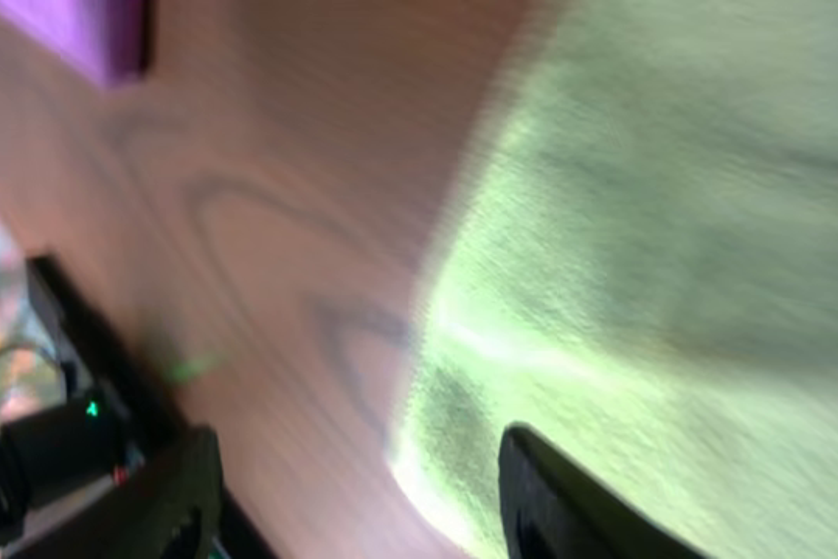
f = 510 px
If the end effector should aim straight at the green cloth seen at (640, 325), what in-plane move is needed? Right 2.8 inches, then up 0.4 inches
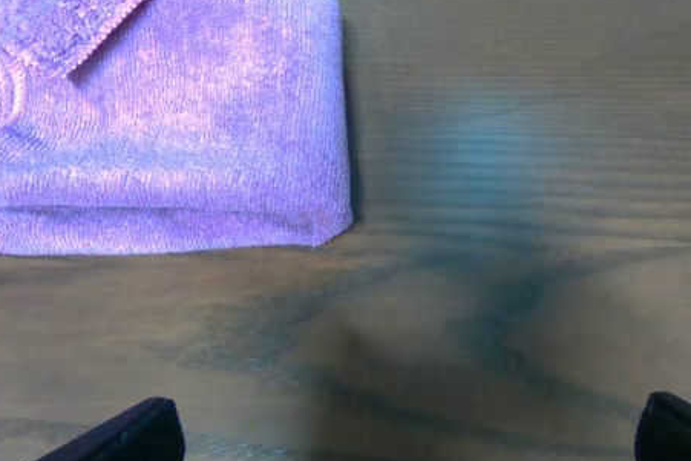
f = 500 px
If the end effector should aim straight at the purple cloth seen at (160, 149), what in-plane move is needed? Left 3.8 inches, then up 0.8 inches
